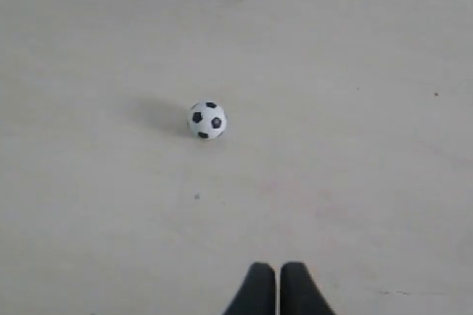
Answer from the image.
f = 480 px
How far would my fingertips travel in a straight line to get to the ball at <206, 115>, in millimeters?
328

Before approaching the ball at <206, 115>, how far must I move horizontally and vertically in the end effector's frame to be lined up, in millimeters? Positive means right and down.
[-65, 35]

